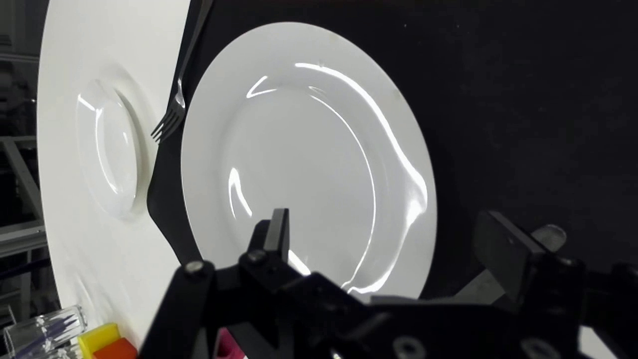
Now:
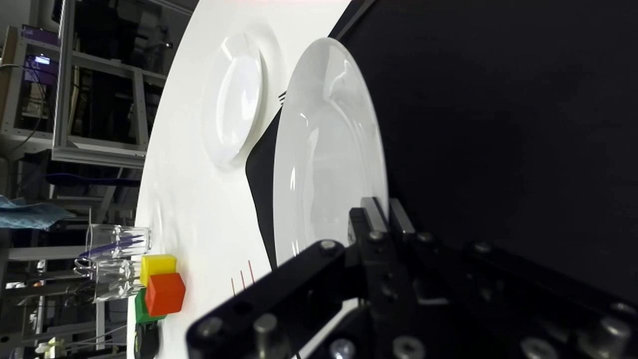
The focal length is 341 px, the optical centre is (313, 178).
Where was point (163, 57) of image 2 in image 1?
[32, 115]
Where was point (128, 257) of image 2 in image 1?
[67, 342]
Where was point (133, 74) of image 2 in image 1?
[3, 144]
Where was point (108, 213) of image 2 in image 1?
[33, 302]
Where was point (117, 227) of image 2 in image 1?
[39, 318]
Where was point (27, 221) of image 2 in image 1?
out of view
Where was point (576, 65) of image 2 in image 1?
[369, 45]
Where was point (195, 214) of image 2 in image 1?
[118, 273]
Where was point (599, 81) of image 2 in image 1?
[387, 54]
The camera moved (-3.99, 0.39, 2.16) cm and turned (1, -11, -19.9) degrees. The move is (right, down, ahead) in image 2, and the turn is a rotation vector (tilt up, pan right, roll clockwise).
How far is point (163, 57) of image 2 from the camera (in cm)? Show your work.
In image 1: (32, 115)
Lens distortion: small
With the camera's turn undone = (32, 115) rotated by (-1, 11, 19.9) degrees = (159, 57)
Shift in x = 159 - 163 = -4 px, too small to triangulate
Estimated depth: about 355.5 cm
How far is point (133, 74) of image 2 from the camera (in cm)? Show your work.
In image 1: (3, 144)
Lens distortion: small
With the camera's turn undone = (3, 144) rotated by (-1, 11, 19.9) degrees = (129, 75)
Shift in x = 129 - 133 = -4 px, too small to triangulate
Estimated depth: about 253.7 cm
